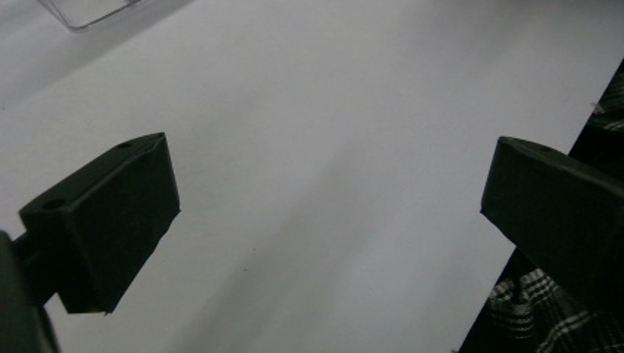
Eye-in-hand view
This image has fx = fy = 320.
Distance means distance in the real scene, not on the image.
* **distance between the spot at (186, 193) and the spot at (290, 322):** 3 in
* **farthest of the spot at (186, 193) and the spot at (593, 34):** the spot at (593, 34)
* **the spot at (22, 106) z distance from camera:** 7 in
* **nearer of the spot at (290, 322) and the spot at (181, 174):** the spot at (290, 322)
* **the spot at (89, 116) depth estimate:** 7 in
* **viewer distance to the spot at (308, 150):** 7 in
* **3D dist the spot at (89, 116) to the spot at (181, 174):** 3 in
